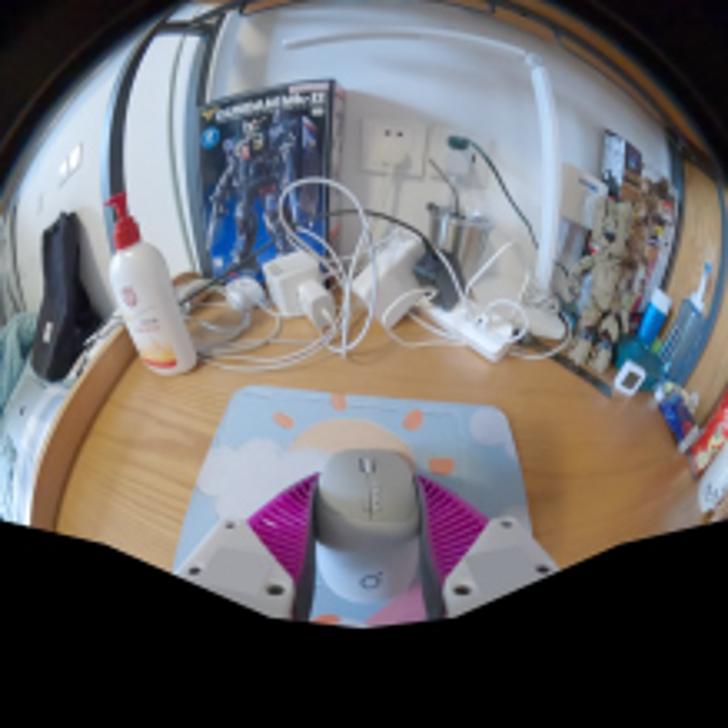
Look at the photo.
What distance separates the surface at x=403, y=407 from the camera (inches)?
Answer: 10.1in
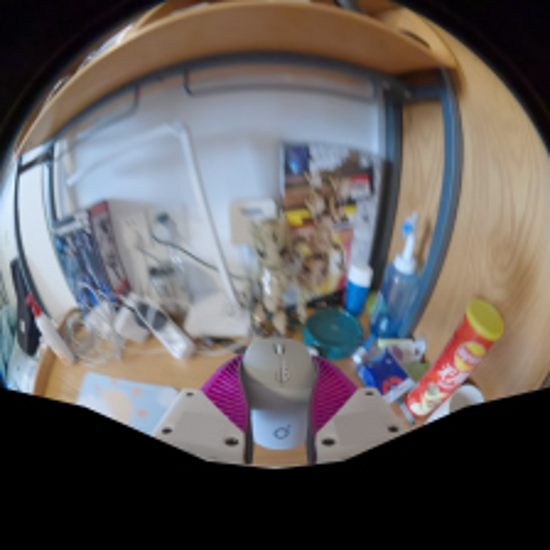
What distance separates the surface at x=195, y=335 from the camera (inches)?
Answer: 15.8in
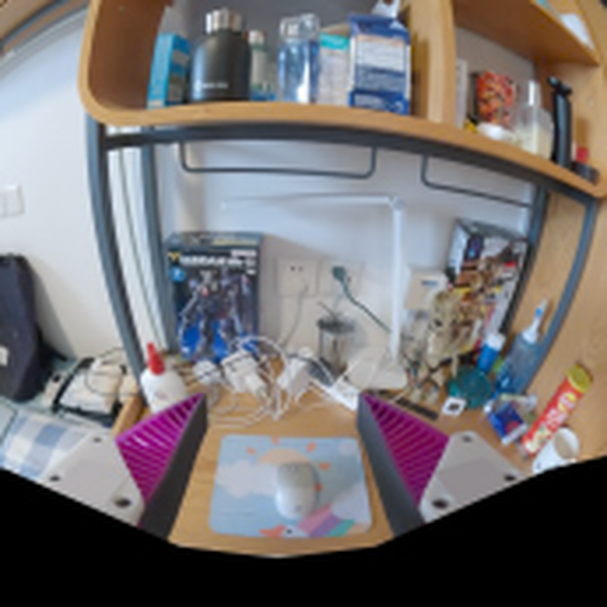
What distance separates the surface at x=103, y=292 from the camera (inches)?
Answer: 27.5in
